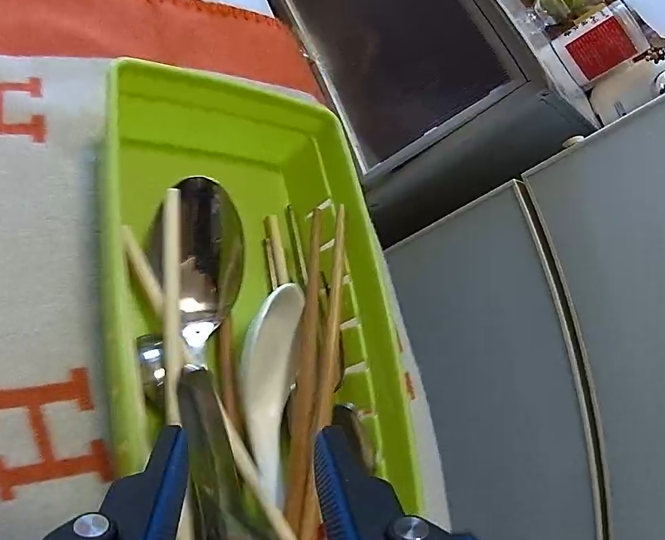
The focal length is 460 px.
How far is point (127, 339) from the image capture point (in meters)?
0.122

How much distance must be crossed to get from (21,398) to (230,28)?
0.877 ft

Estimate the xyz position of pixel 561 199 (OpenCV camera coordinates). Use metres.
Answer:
(0.279, -0.090, 0.508)

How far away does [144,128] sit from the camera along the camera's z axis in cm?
19.5

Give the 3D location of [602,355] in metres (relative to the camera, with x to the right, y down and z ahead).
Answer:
(0.324, 0.088, 0.473)

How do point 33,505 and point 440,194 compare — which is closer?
point 33,505

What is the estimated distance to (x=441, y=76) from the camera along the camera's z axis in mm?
592

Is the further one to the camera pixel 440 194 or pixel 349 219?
pixel 440 194

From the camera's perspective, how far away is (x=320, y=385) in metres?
0.189

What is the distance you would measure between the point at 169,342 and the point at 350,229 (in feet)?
0.332

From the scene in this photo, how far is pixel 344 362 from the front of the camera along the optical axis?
21.1cm

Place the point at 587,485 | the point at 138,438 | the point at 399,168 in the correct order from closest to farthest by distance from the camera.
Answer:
the point at 138,438 → the point at 587,485 → the point at 399,168

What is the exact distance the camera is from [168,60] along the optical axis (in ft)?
0.783

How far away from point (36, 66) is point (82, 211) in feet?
0.298

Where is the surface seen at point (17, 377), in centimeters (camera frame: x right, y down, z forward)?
(-11.2, 3.7, 13.4)

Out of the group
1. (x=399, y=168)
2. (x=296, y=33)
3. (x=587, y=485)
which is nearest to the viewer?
(x=587, y=485)

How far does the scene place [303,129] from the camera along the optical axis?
23.6cm

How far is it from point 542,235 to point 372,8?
434 millimetres

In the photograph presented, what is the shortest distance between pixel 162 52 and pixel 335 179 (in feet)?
0.423

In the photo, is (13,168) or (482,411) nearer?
(13,168)

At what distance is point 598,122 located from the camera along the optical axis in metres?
0.593

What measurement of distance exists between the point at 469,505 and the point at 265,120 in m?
0.594

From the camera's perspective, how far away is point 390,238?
0.777 m
